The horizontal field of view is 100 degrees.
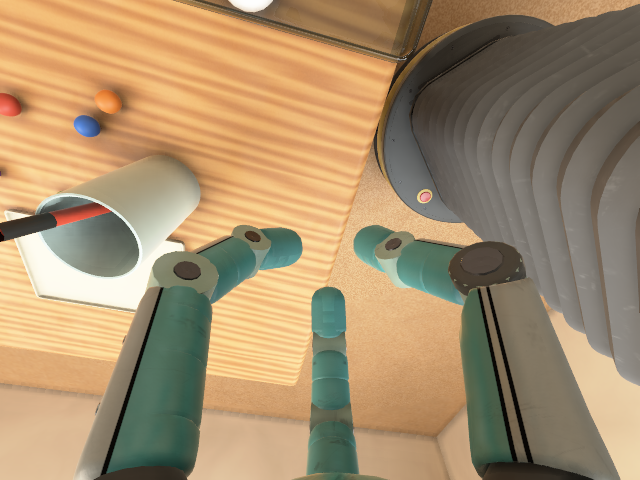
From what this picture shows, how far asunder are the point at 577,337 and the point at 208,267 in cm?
179.4

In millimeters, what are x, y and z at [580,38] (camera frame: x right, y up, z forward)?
(369, 286, 383)

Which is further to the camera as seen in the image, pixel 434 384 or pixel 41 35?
pixel 434 384

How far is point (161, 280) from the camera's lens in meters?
0.07

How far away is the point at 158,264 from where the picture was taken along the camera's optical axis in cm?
7.4

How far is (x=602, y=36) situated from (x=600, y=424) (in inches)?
60.32

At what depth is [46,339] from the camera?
47.0 cm

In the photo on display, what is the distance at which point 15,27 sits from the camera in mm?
253

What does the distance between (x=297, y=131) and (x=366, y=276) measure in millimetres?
1100

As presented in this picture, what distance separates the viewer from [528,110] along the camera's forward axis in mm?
339

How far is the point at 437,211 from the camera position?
0.88 meters

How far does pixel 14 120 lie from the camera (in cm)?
29.4

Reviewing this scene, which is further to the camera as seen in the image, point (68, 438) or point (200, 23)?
point (68, 438)

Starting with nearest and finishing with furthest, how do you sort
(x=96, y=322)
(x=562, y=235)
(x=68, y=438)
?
1. (x=562, y=235)
2. (x=96, y=322)
3. (x=68, y=438)

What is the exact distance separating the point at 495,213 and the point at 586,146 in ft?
0.78

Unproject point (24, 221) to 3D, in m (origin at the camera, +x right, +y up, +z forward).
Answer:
(-0.210, 0.013, 0.192)

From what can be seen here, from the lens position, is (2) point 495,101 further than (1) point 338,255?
No

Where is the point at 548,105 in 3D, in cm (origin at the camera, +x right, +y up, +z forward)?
(26.0, 15.3, 30.7)

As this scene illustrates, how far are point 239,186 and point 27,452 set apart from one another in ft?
7.65

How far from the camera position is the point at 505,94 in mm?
383

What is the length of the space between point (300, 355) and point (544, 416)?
0.49 m

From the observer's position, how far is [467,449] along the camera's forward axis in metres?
1.79

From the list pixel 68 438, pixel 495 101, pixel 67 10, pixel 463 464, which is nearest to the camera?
pixel 67 10
